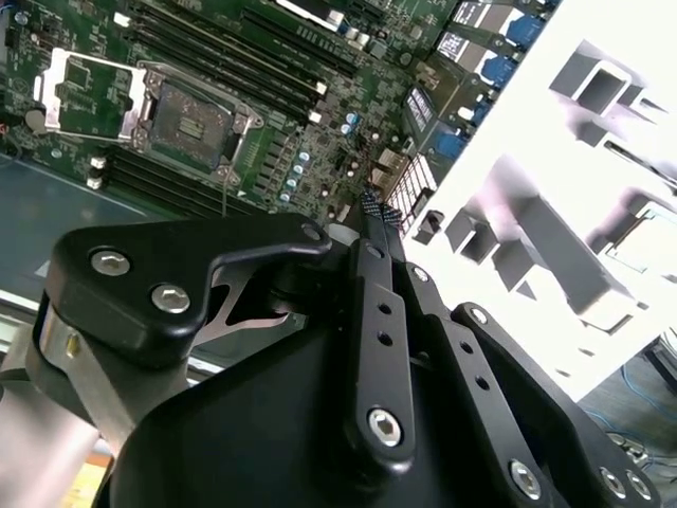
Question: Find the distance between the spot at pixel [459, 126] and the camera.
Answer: The spot at pixel [459, 126] sits 221 mm from the camera.

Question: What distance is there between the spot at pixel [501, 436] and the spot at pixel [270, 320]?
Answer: The spot at pixel [501, 436] and the spot at pixel [270, 320] are 60 mm apart.

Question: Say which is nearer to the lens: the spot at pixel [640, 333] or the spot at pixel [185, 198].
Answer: Between the spot at pixel [640, 333] and the spot at pixel [185, 198], the one closer to the camera is the spot at pixel [185, 198].

